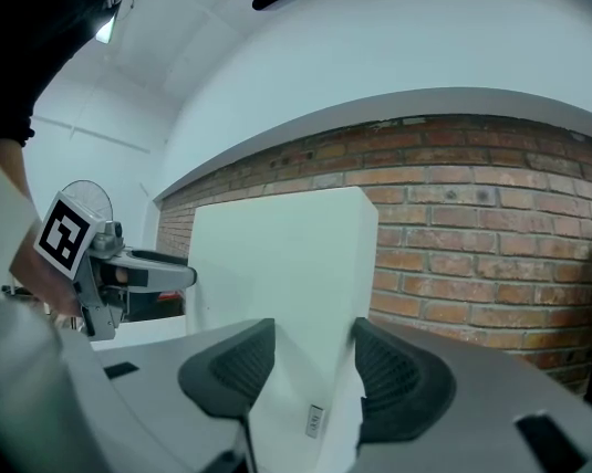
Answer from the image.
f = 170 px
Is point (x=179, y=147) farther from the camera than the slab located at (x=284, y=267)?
yes
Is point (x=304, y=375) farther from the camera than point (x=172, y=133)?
no
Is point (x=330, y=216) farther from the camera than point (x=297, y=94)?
no
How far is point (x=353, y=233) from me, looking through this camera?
About 9.8 cm.
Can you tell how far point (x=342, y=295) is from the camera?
Around 9.7 cm.
